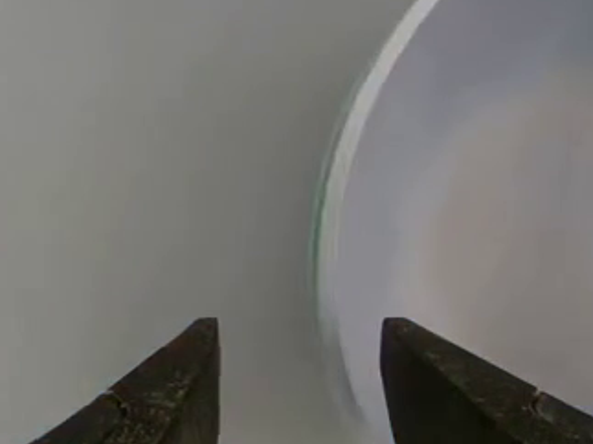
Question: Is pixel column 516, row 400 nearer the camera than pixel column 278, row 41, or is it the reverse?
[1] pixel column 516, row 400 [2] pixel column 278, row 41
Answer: 1

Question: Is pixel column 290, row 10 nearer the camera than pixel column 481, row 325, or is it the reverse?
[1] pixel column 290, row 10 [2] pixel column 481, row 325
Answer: 2

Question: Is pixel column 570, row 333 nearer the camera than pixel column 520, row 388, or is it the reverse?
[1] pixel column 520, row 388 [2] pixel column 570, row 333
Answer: 1

